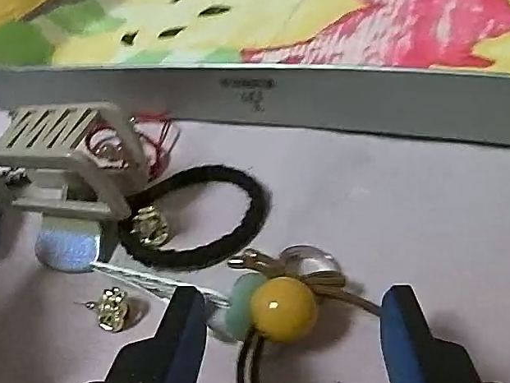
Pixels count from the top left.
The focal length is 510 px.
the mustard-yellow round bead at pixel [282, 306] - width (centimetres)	1.8
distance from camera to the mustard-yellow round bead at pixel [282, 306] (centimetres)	13.0
